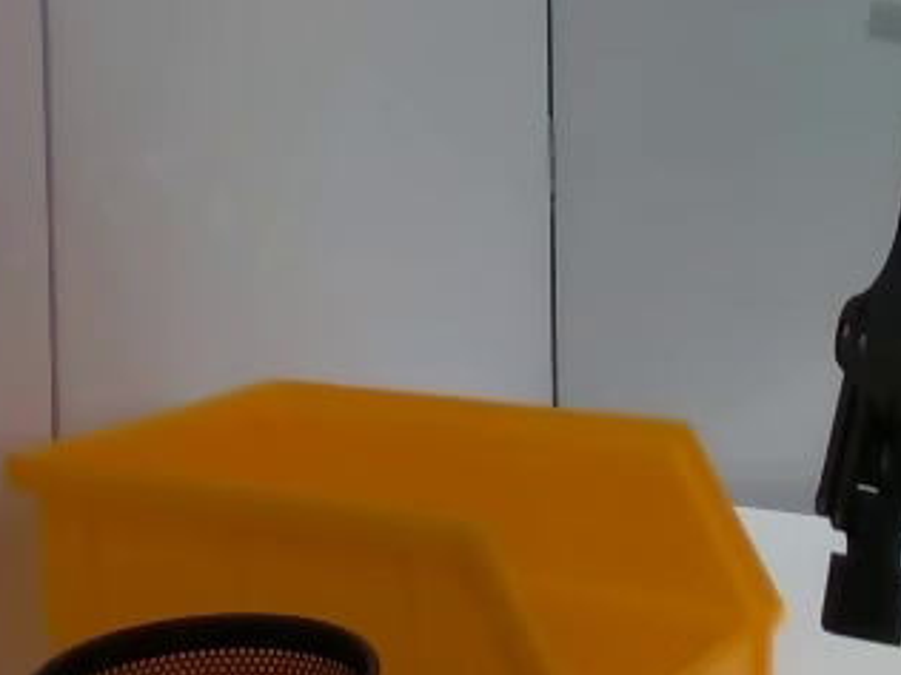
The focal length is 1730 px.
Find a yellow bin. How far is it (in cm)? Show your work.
Location: (560, 593)
Endpoints: (43, 558), (773, 631)
Size in pixels = √((773 - 43)² + (631 - 558)²) = 734 px
Real size ≈ 23.7 cm
Distance = focal length · real size / size in pixels = 1730 · 23.7 / 734 = 55.9 cm
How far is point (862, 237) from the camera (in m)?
0.939
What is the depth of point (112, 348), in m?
0.674
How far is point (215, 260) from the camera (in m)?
0.729
